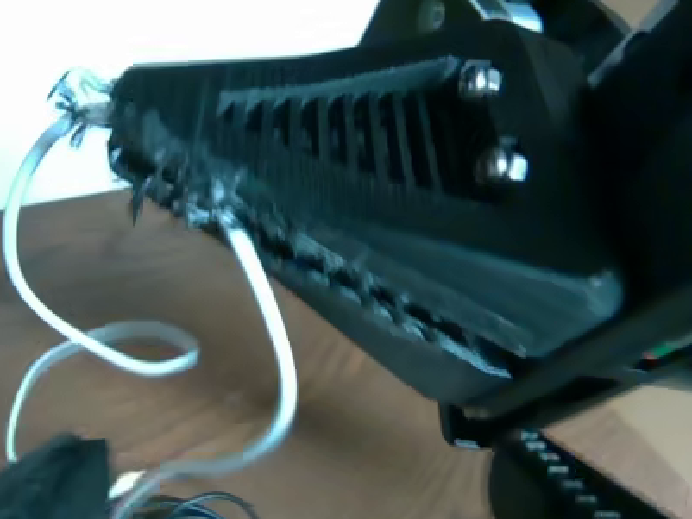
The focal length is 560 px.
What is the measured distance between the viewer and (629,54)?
0.336 ft

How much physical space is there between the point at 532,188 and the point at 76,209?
2.103ft

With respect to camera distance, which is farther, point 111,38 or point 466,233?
point 111,38

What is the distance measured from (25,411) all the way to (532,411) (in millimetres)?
470

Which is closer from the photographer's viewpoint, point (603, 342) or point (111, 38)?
point (603, 342)

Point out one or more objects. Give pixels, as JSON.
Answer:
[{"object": "white cable", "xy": [285, 371]}]

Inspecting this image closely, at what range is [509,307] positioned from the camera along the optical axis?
8.1 centimetres

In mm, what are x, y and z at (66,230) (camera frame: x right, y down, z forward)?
(-312, -33, 601)

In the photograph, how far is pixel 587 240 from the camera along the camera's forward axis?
0.263 ft

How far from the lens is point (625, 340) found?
82mm

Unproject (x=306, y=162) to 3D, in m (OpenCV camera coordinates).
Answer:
(-0.006, -0.015, 0.085)

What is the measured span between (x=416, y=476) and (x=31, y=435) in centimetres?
38.8

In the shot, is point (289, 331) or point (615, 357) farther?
point (289, 331)

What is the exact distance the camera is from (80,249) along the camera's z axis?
0.59m

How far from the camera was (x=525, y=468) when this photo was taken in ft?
0.30

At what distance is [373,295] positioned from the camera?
8.7 centimetres

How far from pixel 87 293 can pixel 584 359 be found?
0.56 metres

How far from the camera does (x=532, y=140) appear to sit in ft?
0.30
